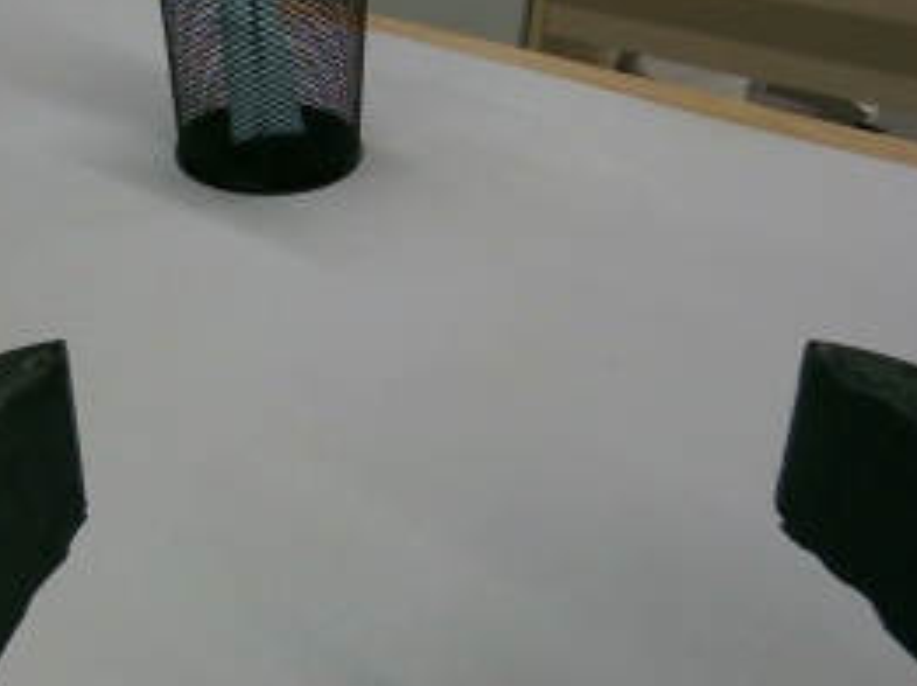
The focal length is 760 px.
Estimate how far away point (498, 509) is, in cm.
18.9
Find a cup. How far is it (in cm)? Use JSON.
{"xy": [264, 43], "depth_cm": 27.8}
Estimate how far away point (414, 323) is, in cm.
24.9
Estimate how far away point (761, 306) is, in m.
0.261
